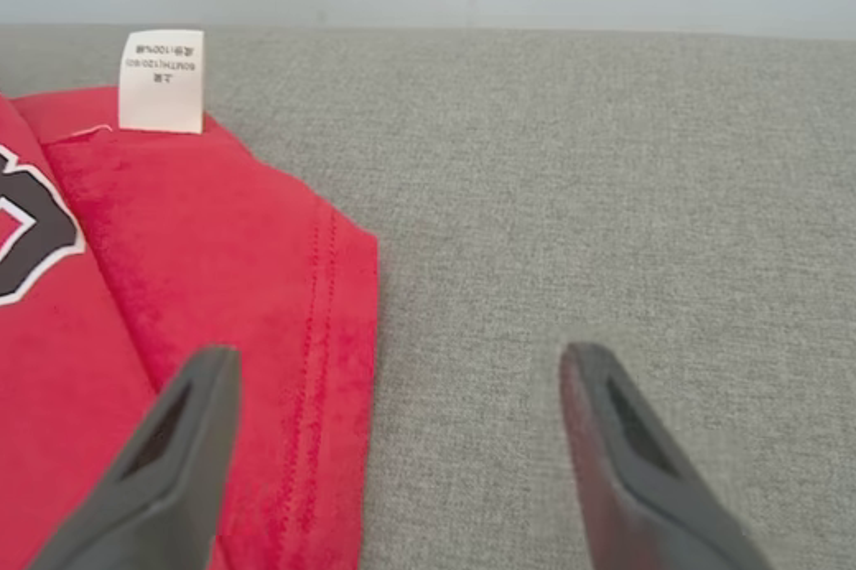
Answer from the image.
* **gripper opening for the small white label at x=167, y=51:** 0.025 m
